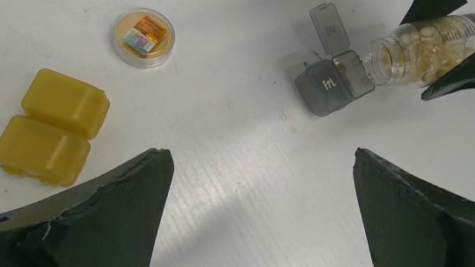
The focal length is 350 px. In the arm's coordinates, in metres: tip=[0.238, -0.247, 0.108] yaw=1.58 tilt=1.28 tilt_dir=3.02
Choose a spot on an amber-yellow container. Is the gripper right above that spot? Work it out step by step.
Amber-yellow container: pixel (33, 148)
Going straight down, the gripper lands at: (208, 188)
Gap right in the picture ≈ -0.098 m
Gap up in the picture ≈ 0.009 m
Picture right, in the arm's axes = (cos(yaw), sin(yaw)) = (cos(1.58), sin(1.58)) = (-0.009, 1.000)
Picture up, in the arm's axes = (-sin(yaw), cos(yaw)) = (-1.000, -0.009)
Move = gap right * picture right + gap up * picture up = -0.098 * (-0.009, 1.000) + 0.009 * (-1.000, -0.009) = (-0.008, -0.098) m
Goal = tip + move = (0.238, -0.247) + (-0.008, -0.098) = (0.230, -0.345) m
Length of the move = sqrt((-0.008)^2 + (-0.098)^2) = 0.098 m
Lined up (within 0.02 m)? 0.098 >= 0.02, so no
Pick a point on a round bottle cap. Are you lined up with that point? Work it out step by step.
Round bottle cap: pixel (142, 32)
Going straight down, the gripper lands at: (208, 188)
Gap right in the picture ≈ -0.055 m
Gap up in the picture ≈ 0.095 m
Picture right, in the arm's axes = (cos(yaw), sin(yaw)) = (cos(1.58), sin(1.58)) = (-0.009, 1.000)
Picture up, in the arm's axes = (-sin(yaw), cos(yaw)) = (-1.000, -0.009)
Move = gap right * picture right + gap up * picture up = -0.055 * (-0.009, 1.000) + 0.095 * (-1.000, -0.009) = (-0.095, -0.056) m
Goal = tip + move = (0.238, -0.247) + (-0.095, -0.056) = (0.143, -0.303) m
Length of the move = sqrt((-0.095)^2 + (-0.056)^2) = 0.110 m
Lined up (within 0.02 m)? 0.110 >= 0.02, so no
